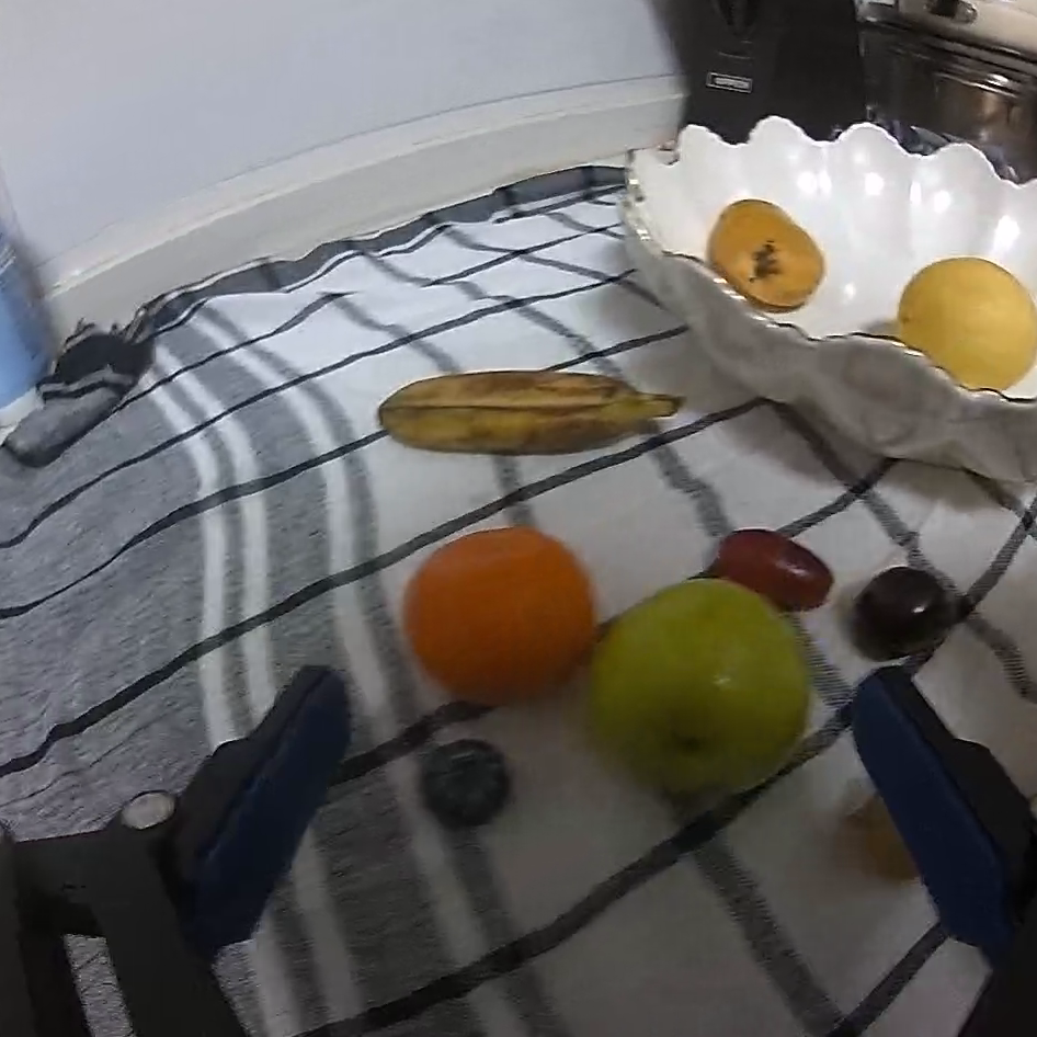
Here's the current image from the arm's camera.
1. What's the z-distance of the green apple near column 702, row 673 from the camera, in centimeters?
13 cm or so.
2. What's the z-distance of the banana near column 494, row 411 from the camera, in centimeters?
22 cm or so.
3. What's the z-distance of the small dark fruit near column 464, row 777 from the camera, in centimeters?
14 cm or so.
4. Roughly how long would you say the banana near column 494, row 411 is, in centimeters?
around 10 cm
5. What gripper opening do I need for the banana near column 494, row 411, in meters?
About 0.03 m, judging by the image.
